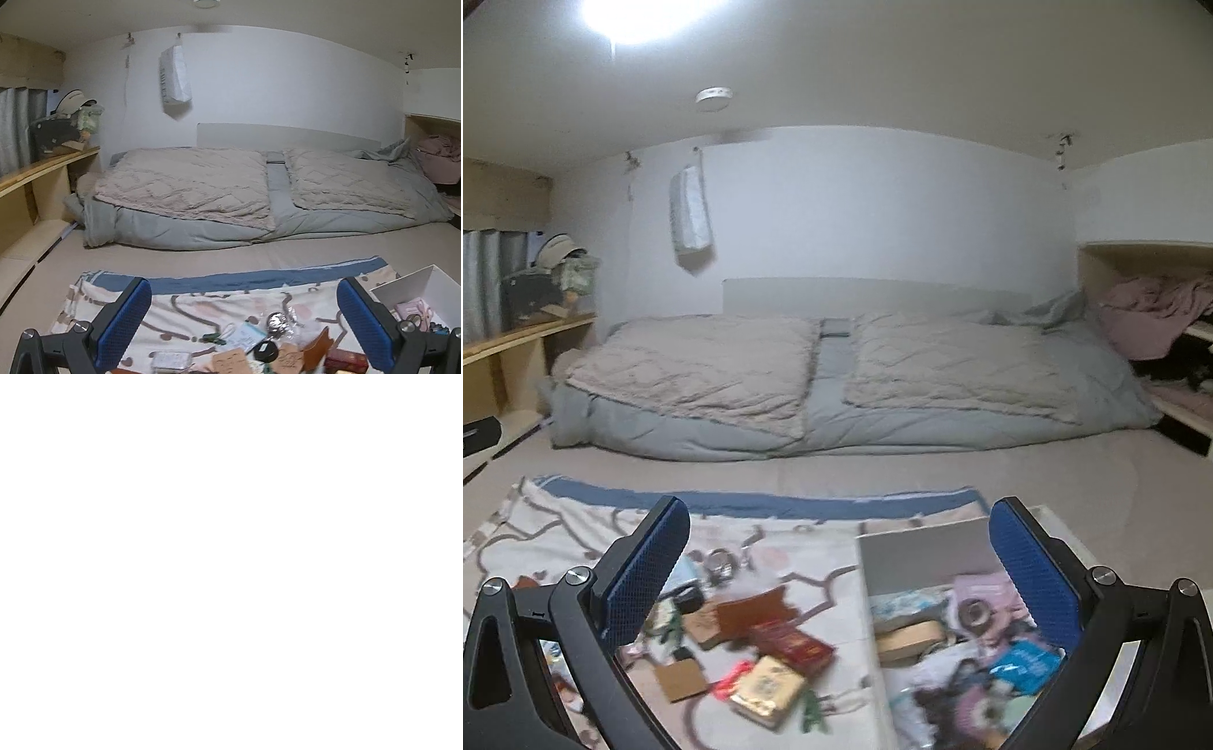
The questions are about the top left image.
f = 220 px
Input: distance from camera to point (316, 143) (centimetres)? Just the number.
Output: 117.9
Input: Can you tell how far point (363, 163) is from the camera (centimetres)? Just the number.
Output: 103.1
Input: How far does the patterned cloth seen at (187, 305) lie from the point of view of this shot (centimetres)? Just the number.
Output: 45.4
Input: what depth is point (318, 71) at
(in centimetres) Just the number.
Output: 107.8
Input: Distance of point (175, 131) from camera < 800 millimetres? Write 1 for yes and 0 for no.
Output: 0
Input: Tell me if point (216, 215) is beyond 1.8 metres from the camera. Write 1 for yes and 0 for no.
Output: 0
